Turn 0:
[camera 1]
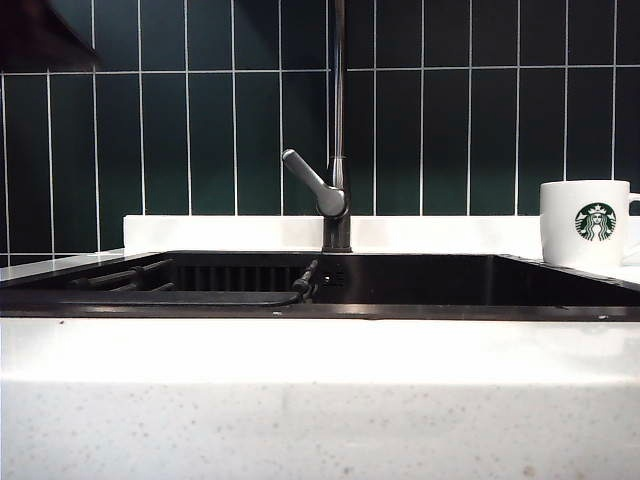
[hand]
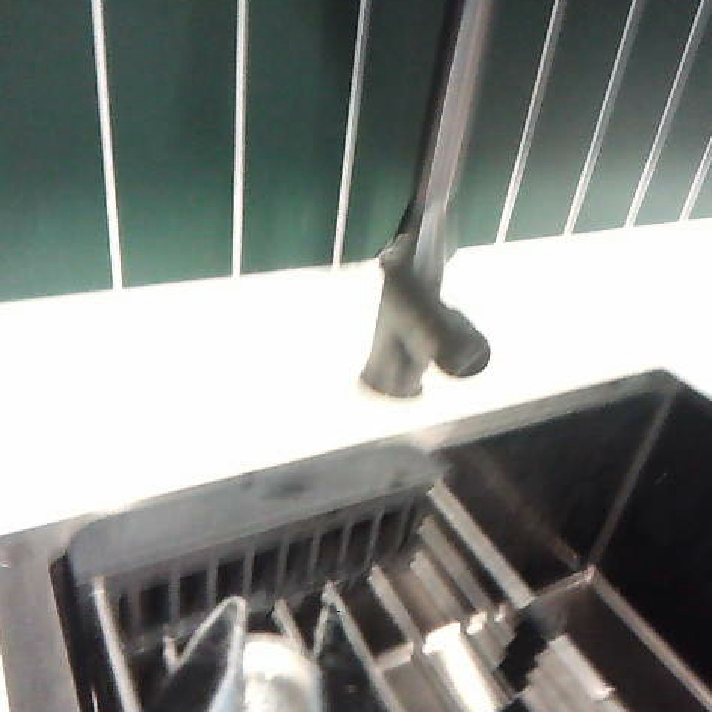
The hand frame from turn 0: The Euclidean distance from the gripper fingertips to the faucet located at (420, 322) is 0.315 m.
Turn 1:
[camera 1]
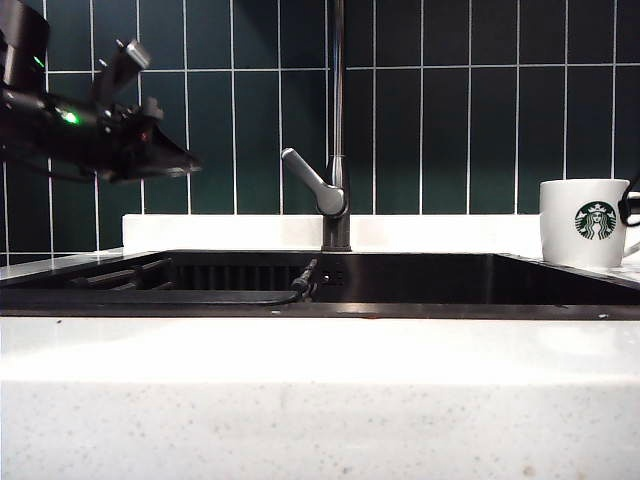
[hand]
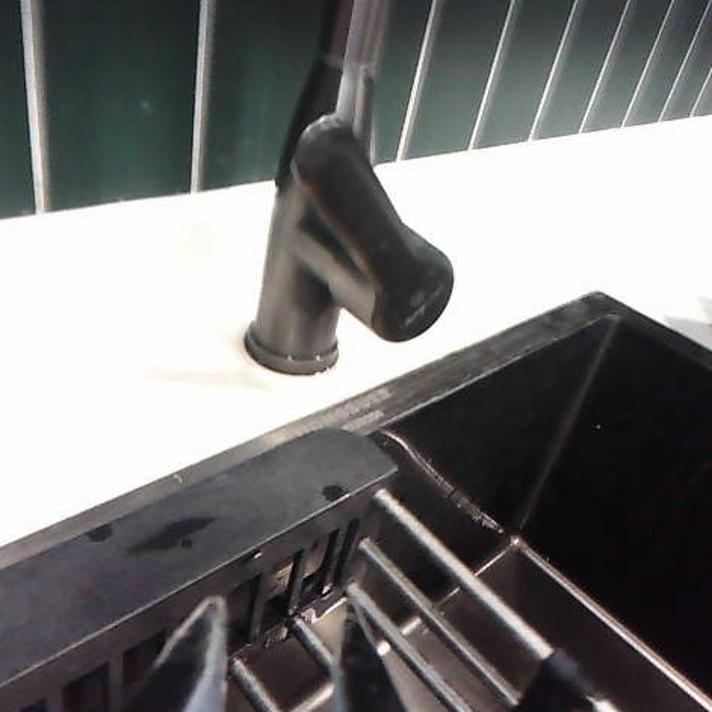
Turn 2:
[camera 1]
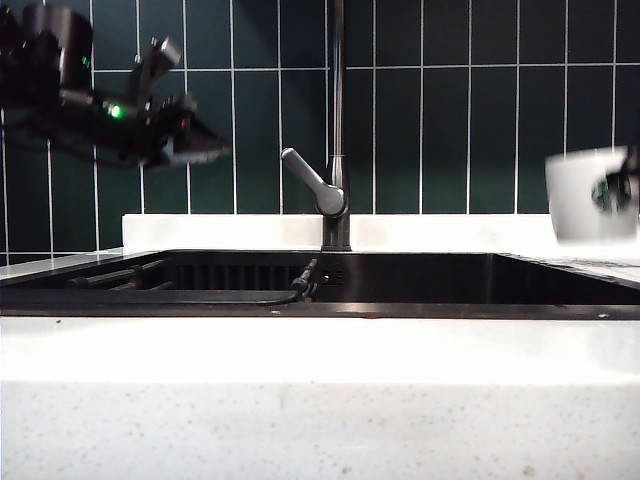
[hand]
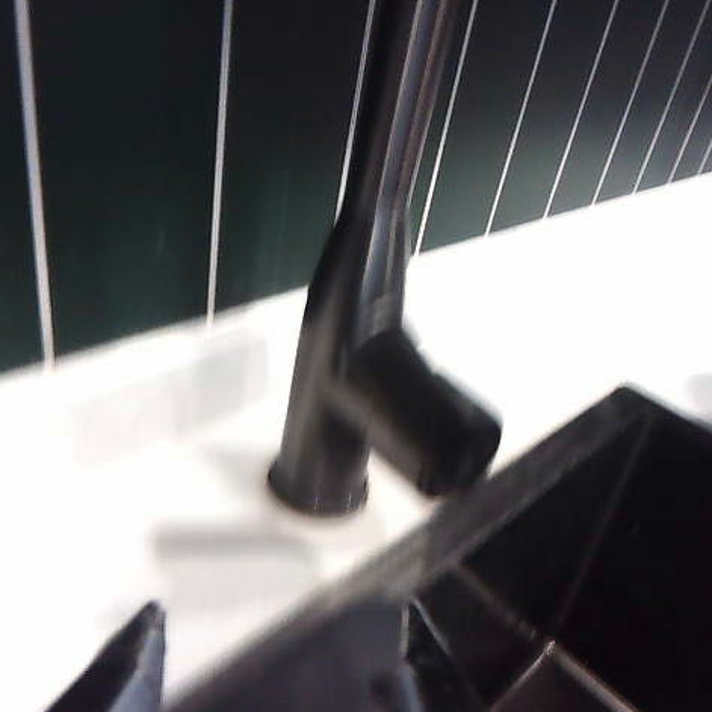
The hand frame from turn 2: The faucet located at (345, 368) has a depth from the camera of 0.265 m.
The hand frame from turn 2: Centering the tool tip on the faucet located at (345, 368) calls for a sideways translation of 0.006 m to the right.
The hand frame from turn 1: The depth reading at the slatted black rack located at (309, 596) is 0.298 m.
